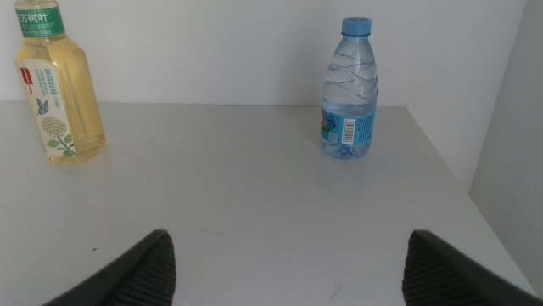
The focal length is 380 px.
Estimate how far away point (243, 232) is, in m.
0.37
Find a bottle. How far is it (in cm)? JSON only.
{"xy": [52, 66], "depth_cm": 41.2}
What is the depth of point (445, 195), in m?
0.42
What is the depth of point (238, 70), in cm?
62.2
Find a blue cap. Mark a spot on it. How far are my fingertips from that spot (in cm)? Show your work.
Where the fingertips would meet: at (292, 255), depth ≈ 11.9 cm
Blue cap: at (357, 25), depth ≈ 41.6 cm
Ahead = object depth − fingertip depth = 41.6 − 11.9 = 29.7 cm
Right of the fingertips ≈ 8.7 cm
Down from the fingertips ≈ -16.9 cm
Total distance = √(ahead² + right² + down²) = √(29.7² + 8.7² + (-16.9)²) = 35.3 cm
